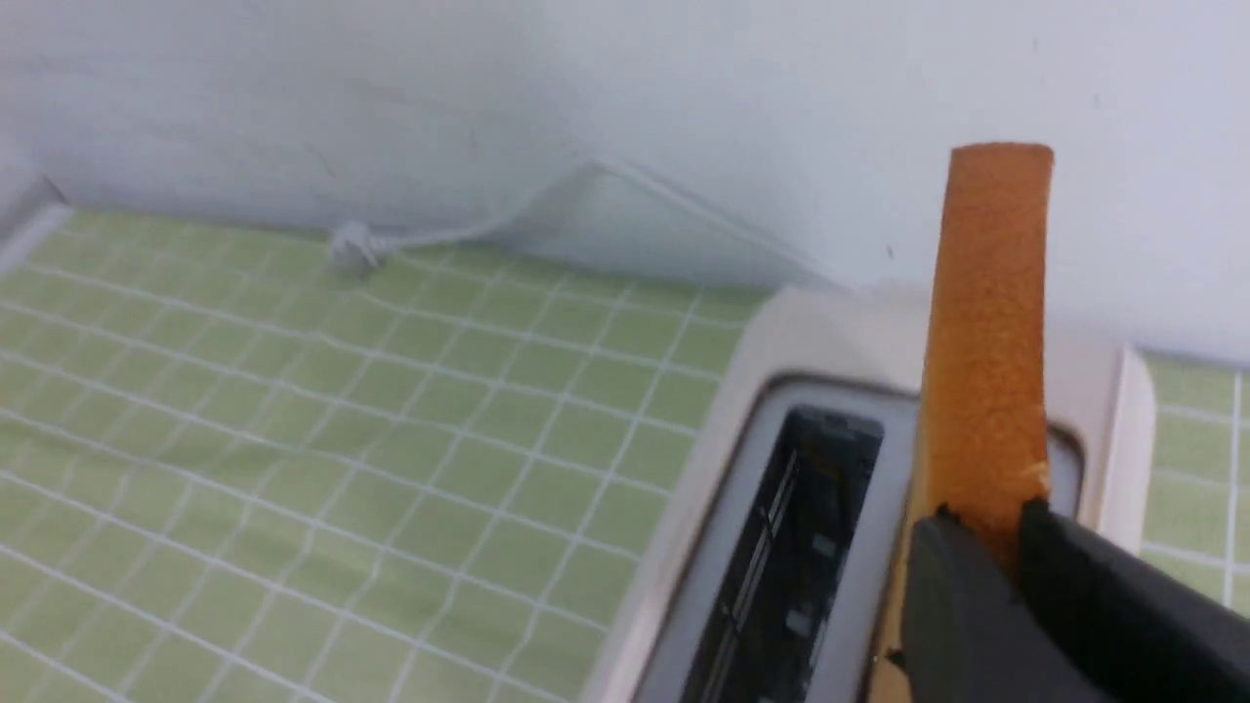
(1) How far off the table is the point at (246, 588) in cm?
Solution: 0.0 cm
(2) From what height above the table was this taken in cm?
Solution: 40.4 cm
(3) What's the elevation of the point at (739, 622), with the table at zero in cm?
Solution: 15.1 cm
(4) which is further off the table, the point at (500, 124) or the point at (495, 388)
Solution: the point at (500, 124)
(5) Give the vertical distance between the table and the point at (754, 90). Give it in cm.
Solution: 15.8 cm
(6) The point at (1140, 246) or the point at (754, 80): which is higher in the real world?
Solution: the point at (754, 80)
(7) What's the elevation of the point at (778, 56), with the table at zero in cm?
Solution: 17.7 cm
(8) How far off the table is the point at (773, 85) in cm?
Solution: 16.0 cm
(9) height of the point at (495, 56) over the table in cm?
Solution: 18.1 cm
